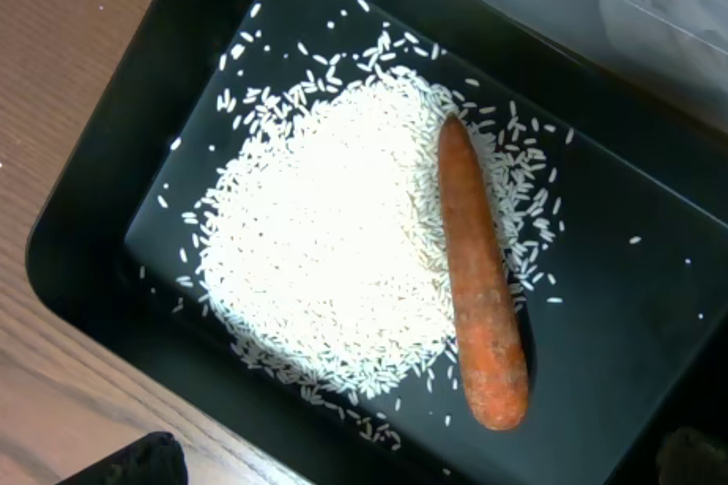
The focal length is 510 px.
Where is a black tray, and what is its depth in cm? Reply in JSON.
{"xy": [668, 345], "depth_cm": 22.2}
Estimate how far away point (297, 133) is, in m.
0.23
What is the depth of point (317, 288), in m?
0.23
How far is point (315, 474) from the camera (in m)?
0.20
